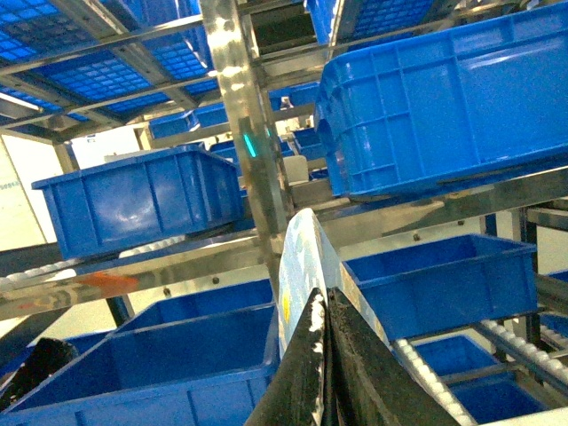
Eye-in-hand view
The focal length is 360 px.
What's the camera's distance to the spot at [336, 303]? I need it in cm. Round it.
=> 9 cm
Could you work out the distance between the spot at [516, 287] and the spot at [465, 185]? I need it in cm. Round it.
=> 67 cm
Distance to the spot at [142, 48] exceeds distance to the spot at [465, 185] by how much? I need it in cm. Round it.
=> 31 cm
What's the distance from my viewpoint to the spot at [199, 95]? I need it in cm. Round it.
=> 106 cm
Depth estimate for the spot at [105, 67], please. I need it in cm. Round it.
=> 82 cm
Out of the spot at [516, 287] and the spot at [549, 80], which is closer in?
=> The spot at [549, 80]
